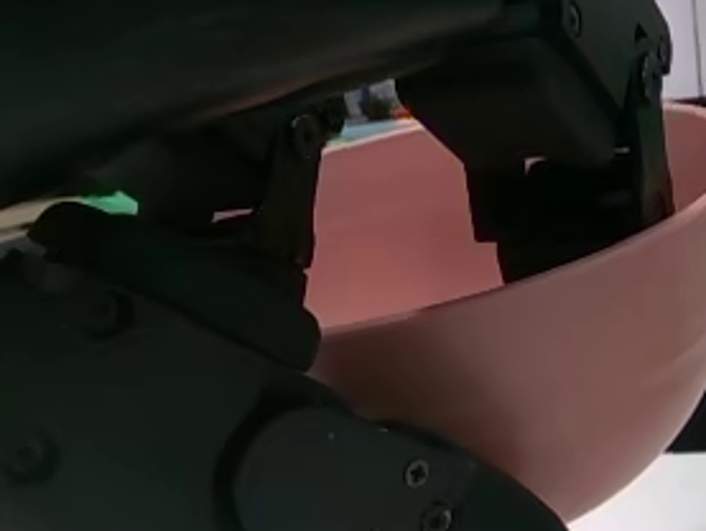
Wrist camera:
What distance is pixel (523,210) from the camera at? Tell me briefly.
From where the picture was taken, pixel (523,210) is about 15.6 centimeters away.
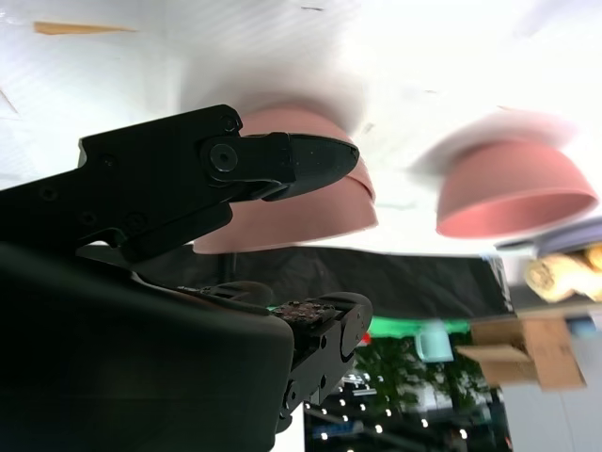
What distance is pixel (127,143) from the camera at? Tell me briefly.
From where the picture was taken, pixel (127,143) is about 7.8 centimeters away.
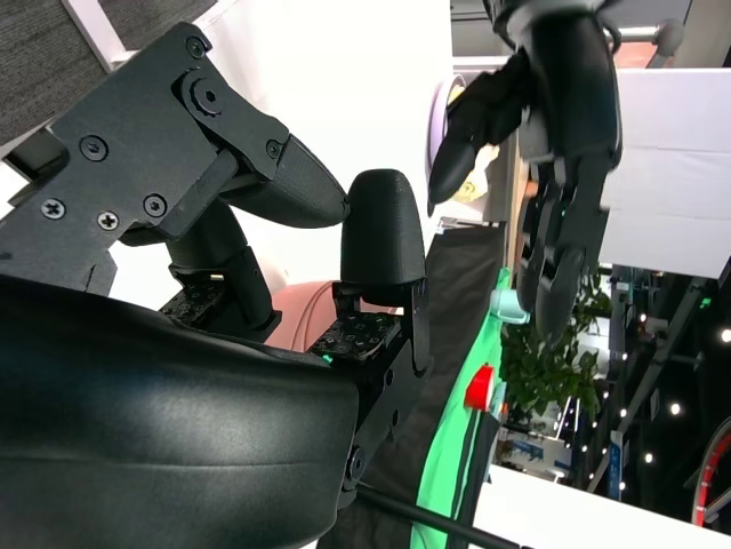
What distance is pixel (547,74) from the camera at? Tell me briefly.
From where the picture was taken, pixel (547,74) is about 23.8 centimeters away.
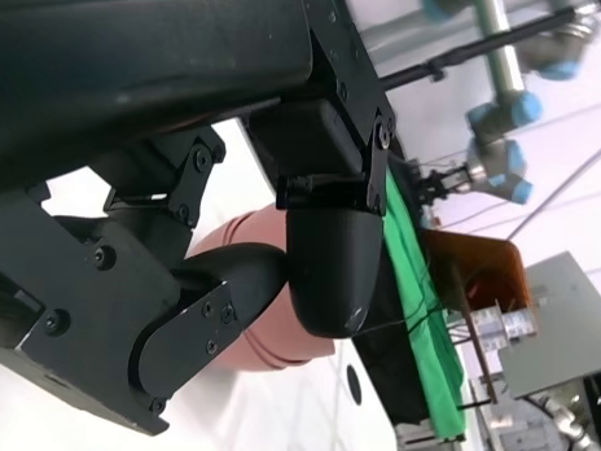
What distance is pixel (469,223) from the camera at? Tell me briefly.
From where the picture was taken, pixel (469,223) is about 211.3 centimeters away.
